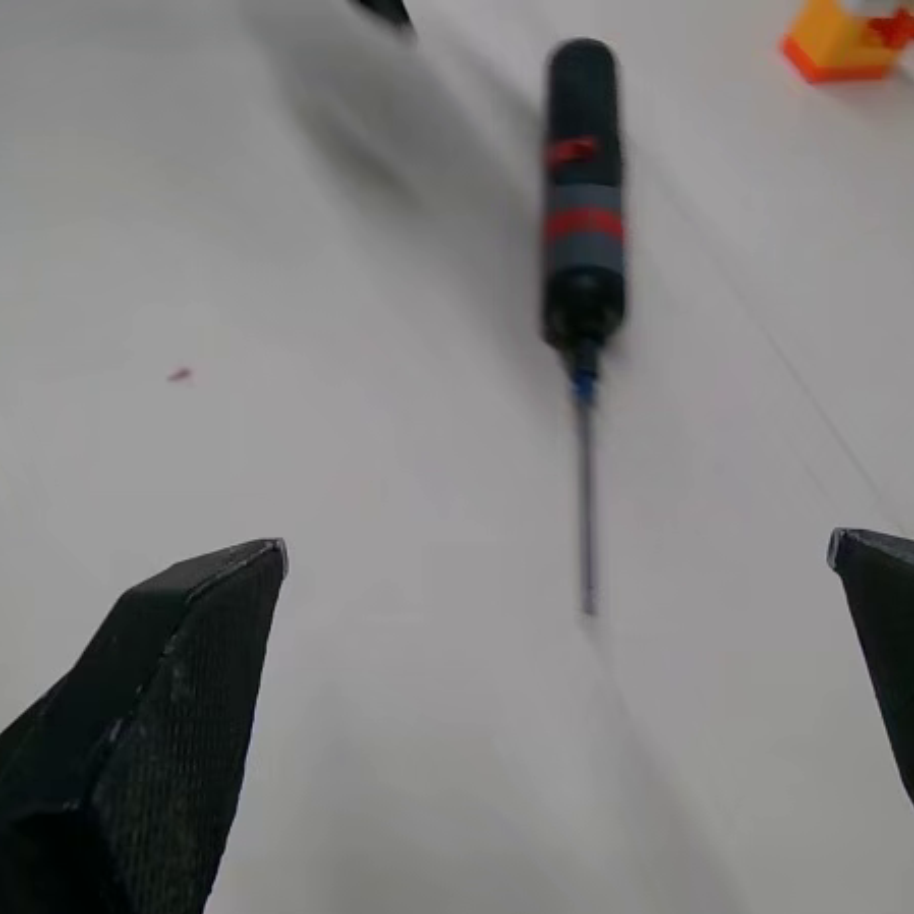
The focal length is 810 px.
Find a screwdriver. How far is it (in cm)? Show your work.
Position in the image: (581, 192)
Opposite edges: (542, 327), (619, 327)
Size in the image = 619 - 542 = 77 px
Actual size ≈ 2.8 cm
Depth = focal length · actual size / size in the image = 810 · 2.8 / 77 = 29.5 cm
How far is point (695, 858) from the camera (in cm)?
21.3
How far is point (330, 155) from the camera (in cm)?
31.2
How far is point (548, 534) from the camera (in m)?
0.258
